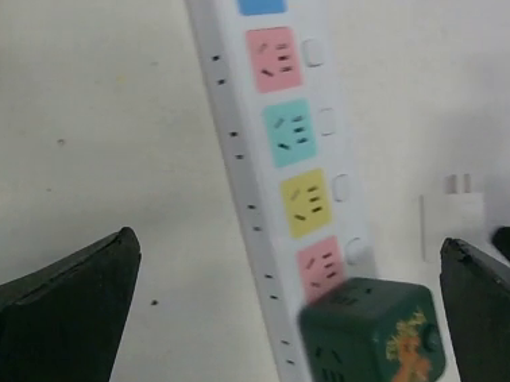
To stop the white plug from being pushed sideways into the dark green cube adapter, which side of the white plug should a stopper go on, left or right, as the camera sees it?
Answer: left
Which is horizontally closer to the image's left edge, the dark green cube adapter or the white plug?
Answer: the dark green cube adapter
Towing the dark green cube adapter and the white plug away from the lens together, is the white plug the trailing one?
Answer: no
Pushing a blind up over this picture from the bottom, which disappears first: the dark green cube adapter or the white plug?
Answer: the dark green cube adapter
Suppose the picture is drawn on a screen starting at its top row. Which shows up first, the dark green cube adapter or the white plug?
Answer: the white plug
